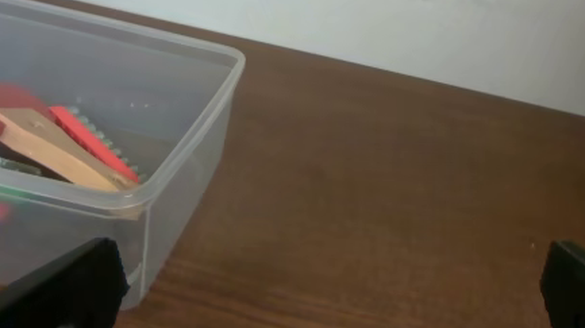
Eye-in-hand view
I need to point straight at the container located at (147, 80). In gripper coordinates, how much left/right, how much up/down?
15.2 cm left; 6.5 cm down.

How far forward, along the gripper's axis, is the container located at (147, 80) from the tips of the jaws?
26.5 cm.

